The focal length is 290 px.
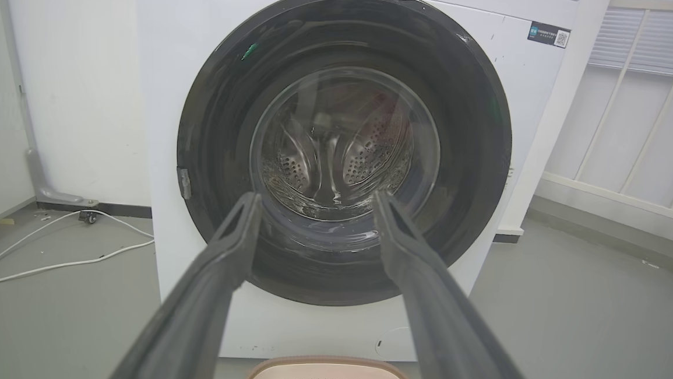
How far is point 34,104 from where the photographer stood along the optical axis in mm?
859

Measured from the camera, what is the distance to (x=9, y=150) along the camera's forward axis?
823 millimetres

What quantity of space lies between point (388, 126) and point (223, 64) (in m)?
0.261

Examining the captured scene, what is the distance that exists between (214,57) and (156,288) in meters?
0.706

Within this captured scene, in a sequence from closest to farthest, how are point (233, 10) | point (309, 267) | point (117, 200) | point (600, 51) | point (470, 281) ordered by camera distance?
1. point (233, 10)
2. point (309, 267)
3. point (470, 281)
4. point (117, 200)
5. point (600, 51)

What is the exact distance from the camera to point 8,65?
77.1 cm

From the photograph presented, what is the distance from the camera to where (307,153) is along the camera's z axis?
0.480m

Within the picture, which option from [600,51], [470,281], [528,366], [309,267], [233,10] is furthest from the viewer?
[600,51]

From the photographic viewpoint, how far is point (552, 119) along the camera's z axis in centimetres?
111.2

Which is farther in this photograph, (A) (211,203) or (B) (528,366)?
(B) (528,366)

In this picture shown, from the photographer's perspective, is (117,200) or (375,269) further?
(117,200)

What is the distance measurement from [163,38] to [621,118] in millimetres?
2221

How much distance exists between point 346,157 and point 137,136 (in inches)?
33.00

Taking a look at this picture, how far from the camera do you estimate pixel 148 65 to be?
0.356 m

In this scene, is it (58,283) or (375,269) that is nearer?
(375,269)

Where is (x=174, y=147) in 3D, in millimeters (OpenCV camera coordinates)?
(-235, -61, 401)

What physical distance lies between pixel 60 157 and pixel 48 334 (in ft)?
2.145

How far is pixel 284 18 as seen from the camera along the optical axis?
32.9 centimetres

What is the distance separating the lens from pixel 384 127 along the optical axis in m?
0.468

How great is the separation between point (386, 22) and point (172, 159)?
0.347 meters

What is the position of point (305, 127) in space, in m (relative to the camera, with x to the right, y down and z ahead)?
(-0.050, -0.099, 0.455)

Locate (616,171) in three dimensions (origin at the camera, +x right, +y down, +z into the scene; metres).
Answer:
(1.513, -0.096, 1.550)

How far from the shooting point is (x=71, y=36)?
0.794 metres
